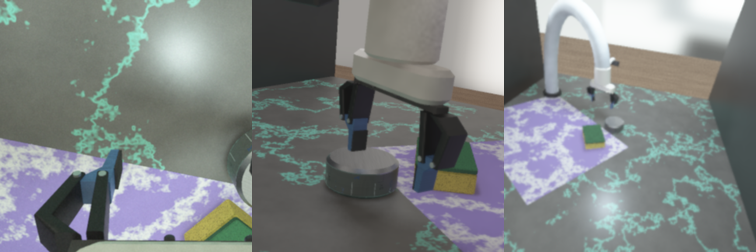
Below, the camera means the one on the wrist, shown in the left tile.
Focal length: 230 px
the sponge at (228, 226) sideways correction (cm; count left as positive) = -5.1
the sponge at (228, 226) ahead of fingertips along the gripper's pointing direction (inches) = 1.2
